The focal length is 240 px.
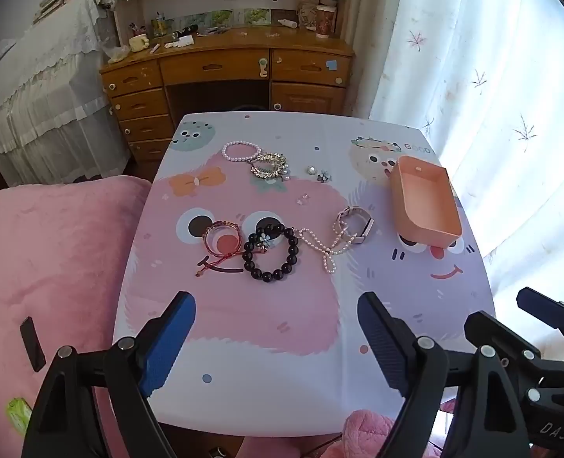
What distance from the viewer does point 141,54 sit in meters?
0.76

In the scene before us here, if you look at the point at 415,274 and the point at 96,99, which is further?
the point at 96,99

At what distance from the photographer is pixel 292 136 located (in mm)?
491

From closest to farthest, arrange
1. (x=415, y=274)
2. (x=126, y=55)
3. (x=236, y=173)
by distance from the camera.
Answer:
(x=415, y=274), (x=236, y=173), (x=126, y=55)

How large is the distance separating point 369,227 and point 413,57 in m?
0.57

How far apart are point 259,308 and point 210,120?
44.5 centimetres

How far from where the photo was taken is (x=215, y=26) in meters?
1.03

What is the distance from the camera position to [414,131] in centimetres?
56.3

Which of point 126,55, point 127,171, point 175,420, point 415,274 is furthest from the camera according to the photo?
point 127,171

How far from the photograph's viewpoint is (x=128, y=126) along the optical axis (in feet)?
3.37

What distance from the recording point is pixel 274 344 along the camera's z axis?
27.6 cm

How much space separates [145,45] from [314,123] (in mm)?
1037

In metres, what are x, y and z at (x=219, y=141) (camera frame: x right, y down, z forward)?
(-0.131, -0.184, 0.471)

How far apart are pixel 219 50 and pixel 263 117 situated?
57.7 centimetres

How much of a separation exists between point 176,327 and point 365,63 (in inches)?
41.10

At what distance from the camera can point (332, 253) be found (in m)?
0.35

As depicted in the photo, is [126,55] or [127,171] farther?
[127,171]

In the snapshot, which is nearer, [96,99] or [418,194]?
[418,194]

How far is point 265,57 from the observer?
2.677 ft

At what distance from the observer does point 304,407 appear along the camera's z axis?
234mm

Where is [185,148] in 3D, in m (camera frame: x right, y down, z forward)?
(-0.201, -0.170, 0.456)

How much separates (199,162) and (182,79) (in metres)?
0.75

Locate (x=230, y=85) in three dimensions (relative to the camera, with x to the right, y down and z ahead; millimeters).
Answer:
(-233, -663, 948)
